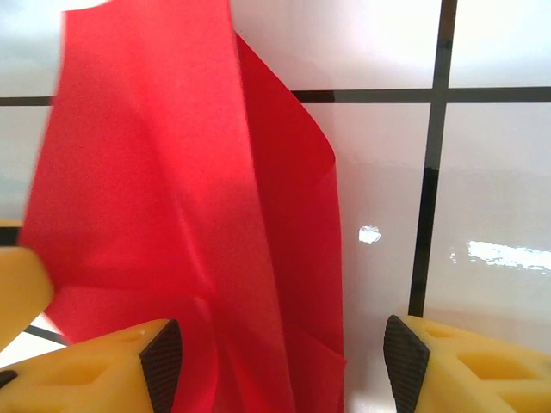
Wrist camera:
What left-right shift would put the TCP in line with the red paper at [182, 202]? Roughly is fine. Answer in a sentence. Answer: The lateral move that lines the hand up with the red paper is 3 centimetres left.
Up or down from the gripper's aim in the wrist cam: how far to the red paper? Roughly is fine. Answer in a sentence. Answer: The tool-frame vertical offset from the gripper line to the red paper comes out to 3 centimetres up.
